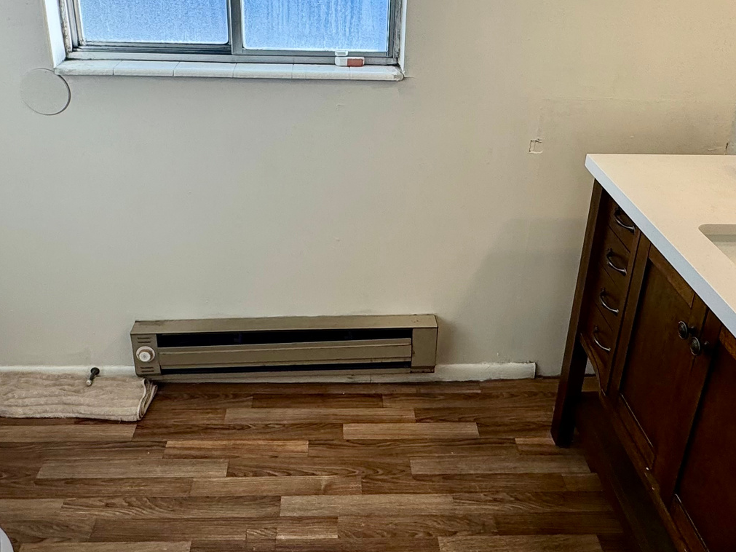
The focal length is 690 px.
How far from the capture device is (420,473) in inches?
82.2

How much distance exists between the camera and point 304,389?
2.40m

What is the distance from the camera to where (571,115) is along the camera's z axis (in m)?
2.02

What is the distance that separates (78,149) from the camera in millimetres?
2007

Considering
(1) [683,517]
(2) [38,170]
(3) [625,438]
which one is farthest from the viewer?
(2) [38,170]

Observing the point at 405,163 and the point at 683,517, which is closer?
the point at 683,517

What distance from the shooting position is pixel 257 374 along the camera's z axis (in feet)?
7.83

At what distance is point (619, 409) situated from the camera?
1.77 meters

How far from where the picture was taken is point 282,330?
2.30m

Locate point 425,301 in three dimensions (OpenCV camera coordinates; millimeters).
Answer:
(191, 71, 2330)

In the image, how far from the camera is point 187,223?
7.05ft

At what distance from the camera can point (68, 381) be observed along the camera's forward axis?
235 cm

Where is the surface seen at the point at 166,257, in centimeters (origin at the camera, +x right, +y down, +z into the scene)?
(-63, -7, 220)

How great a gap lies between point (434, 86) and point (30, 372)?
1.63m

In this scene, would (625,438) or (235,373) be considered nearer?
(625,438)

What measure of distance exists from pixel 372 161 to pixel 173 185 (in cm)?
60

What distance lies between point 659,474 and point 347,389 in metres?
1.10

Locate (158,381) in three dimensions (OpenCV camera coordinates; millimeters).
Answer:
(-699, 335, 2391)

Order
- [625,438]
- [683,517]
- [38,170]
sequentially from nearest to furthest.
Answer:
1. [683,517]
2. [625,438]
3. [38,170]

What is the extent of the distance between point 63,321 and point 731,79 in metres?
2.21

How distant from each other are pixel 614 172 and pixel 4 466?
1.87m

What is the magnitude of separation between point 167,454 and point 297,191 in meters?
0.86
